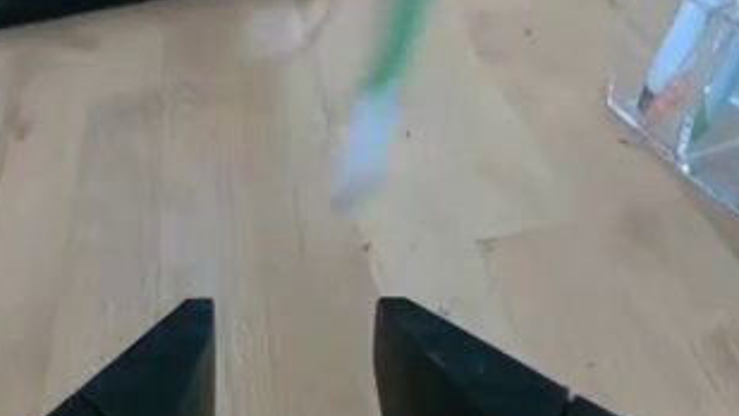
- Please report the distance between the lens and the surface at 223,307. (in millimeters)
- The distance between the lens and the surface at 223,307 is 327 millimeters.
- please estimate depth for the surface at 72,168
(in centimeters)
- Measured from the camera, the surface at 72,168 is 40.9 centimeters away.
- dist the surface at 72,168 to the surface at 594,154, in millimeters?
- In the real scene, the surface at 72,168 and the surface at 594,154 are separated by 268 millimeters, point to point.
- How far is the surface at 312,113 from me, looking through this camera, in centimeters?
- Measured from the camera, the surface at 312,113 is 43.4 centimeters away.
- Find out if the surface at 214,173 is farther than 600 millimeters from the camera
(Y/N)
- N
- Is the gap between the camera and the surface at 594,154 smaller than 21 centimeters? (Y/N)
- N
